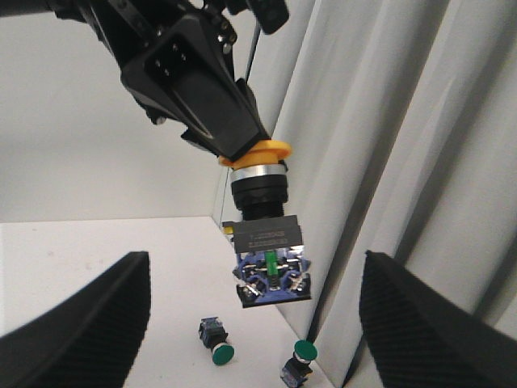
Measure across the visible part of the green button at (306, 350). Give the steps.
Physical size ~ 3.8 cm
Opposite edges: (295, 346), (317, 354)
Size in pixels = sqrt((317 - 295)**2 + (354 - 346)**2) = 23 px
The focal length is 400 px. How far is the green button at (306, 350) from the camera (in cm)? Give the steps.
Distance = focal length * physical size / size in pixels = 400 * 3.8 / 23 = 66.1 cm
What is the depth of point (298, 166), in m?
0.773
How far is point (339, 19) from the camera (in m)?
0.662
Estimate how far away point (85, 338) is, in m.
0.074
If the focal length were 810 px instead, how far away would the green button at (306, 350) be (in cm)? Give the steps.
Distance = focal length * physical size / size in pixels = 810 * 3.8 / 23 = 133.8 cm
